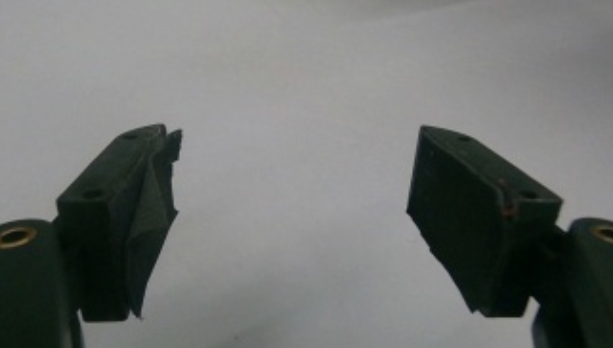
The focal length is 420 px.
Operator: Can you tell me whether point (x=155, y=104) or point (x=459, y=29) is closer to the camera? Answer in a sentence.
Robot: In the depth comparison of point (x=155, y=104) and point (x=459, y=29), the closer one is point (x=155, y=104).
Operator: Tell me the distance from the camera to point (x=90, y=2). Answer in a sentence.
Robot: The camera sees point (x=90, y=2) at a depth of 248 mm.
Operator: Compute the norm of the vector from point (x=90, y=2) to point (x=348, y=257). Answer in a sentence.
Robot: The direct distance between point (x=90, y=2) and point (x=348, y=257) works out to 223 mm.
